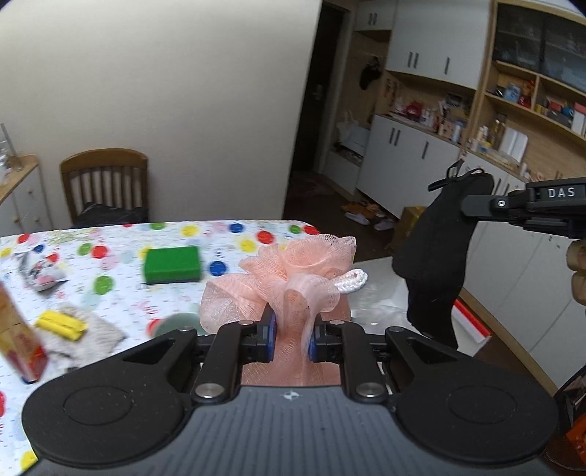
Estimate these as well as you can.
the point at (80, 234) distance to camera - 48.2 centimeters
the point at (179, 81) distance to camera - 90.4 centimeters
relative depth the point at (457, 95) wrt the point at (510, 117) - 37.3 centimeters
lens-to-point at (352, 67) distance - 244.4 centimeters
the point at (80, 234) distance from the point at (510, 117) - 239.9 centimeters
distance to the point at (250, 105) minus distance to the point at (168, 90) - 19.0 centimeters
